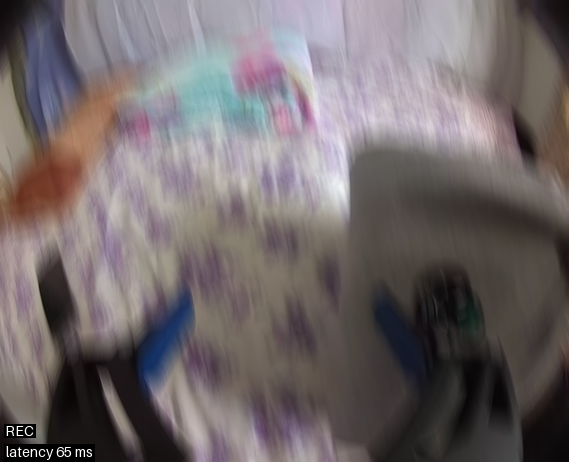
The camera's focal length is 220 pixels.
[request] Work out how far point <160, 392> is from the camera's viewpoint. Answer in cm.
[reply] 14.1
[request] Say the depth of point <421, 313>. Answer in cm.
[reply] 10.0
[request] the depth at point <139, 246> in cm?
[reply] 23.1
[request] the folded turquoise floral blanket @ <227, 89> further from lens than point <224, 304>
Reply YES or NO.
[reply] YES
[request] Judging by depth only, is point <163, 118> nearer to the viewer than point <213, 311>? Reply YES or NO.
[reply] NO
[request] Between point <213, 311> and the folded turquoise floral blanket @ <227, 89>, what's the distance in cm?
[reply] 37.9
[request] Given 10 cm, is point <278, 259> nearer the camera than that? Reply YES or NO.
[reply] NO
